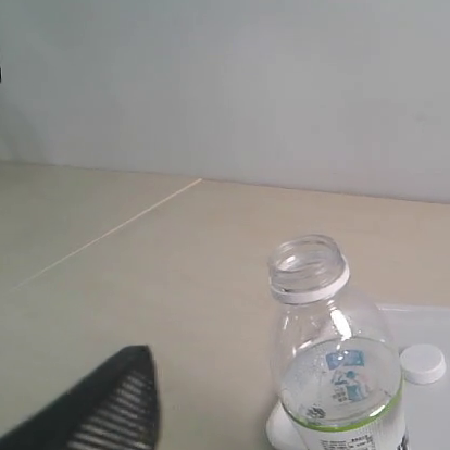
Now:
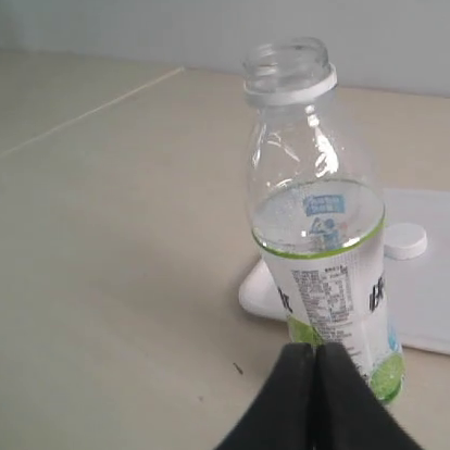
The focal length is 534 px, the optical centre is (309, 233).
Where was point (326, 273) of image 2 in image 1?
[353, 442]
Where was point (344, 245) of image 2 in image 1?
[367, 414]
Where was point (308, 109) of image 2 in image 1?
[327, 303]
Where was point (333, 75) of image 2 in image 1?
[346, 270]
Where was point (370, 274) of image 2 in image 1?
[393, 436]
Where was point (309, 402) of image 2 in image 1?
on the gripper
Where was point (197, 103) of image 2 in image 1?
[215, 220]
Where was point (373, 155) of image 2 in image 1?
[385, 270]
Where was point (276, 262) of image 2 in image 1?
[305, 431]
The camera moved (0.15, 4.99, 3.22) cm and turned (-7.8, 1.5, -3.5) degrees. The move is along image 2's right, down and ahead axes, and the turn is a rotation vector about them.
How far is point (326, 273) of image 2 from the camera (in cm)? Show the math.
Match in image 1: (353, 442)
Lens distortion: small
Without the rotation = (353, 442) rotated by (7.8, -1.5, 3.5) degrees = (327, 363)
Parallax in y = 363 - 273 = 90 px
Pixels from centre = 363 - 233 = 130 px
Depth = (focal length * move down - pixels from centre * move ahead) / parallax = (534 * 4.99 - 130 * 3.22) / 90 = (2664.66 - 418.6) / 90 = 2246.06 / 90 = 25.0 cm
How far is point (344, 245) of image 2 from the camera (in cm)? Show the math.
Match in image 1: (367, 414)
Lens distortion: small
Without the rotation = (367, 414) rotated by (7.8, -1.5, 3.5) degrees = (343, 338)
Parallax in y = 338 - 245 = 93 px
Pixels from centre = 338 - 233 = 105 px
Depth = (focal length * move down - pixels from centre * move ahead) / parallax = (534 * 4.99 - 105 * 3.22) / 93 = (2664.66 - 338.1) / 93 = 2326.56 / 93 = 25.0 cm
